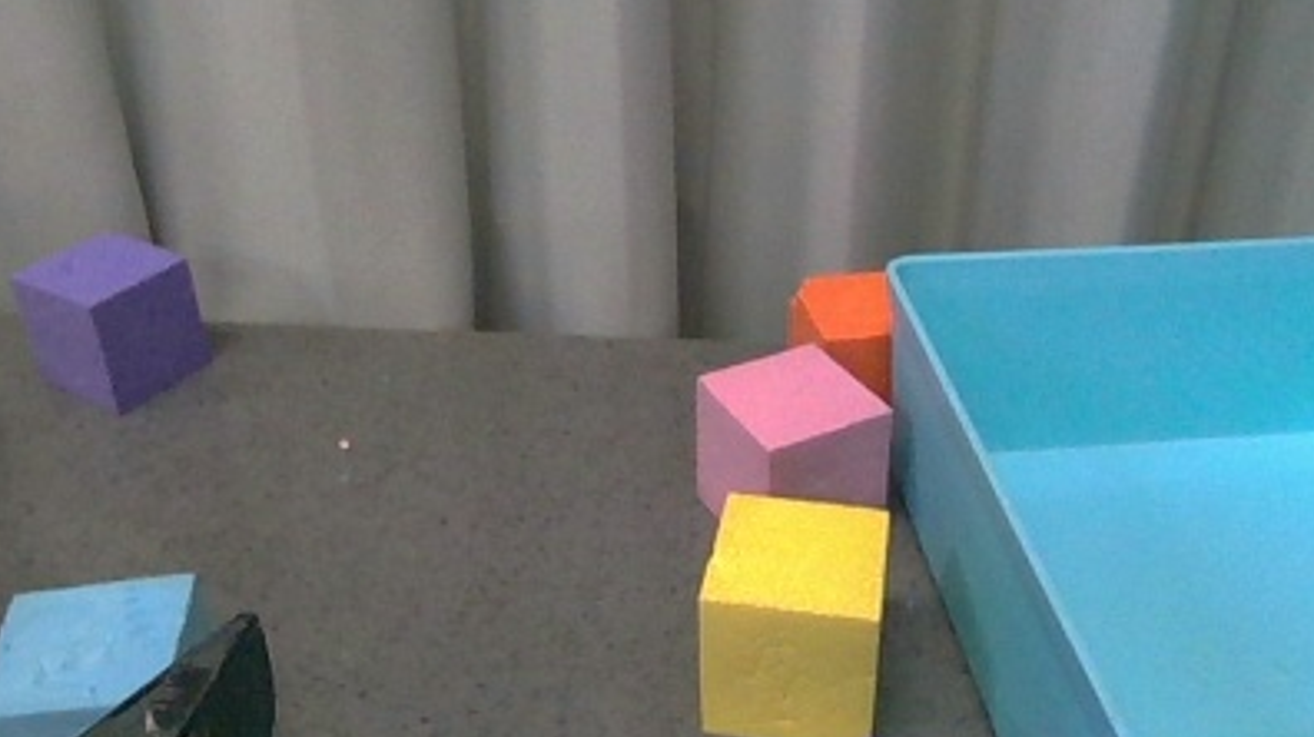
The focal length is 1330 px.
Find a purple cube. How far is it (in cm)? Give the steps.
Position in the image: (114, 320)
Opposite edges: (87, 240), (142, 404)
Apparent size = sqrt((142 - 87)^2 + (404 - 240)^2) = 173 px
Physical size: about 8.7 cm
Distance = focal length * physical size / apparent size = 1330 * 8.7 / 173 = 66.9 cm
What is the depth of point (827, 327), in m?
0.59
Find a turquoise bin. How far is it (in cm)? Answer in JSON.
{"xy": [1189, 456], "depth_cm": 60.4}
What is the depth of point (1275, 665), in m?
0.49
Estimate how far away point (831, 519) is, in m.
0.46
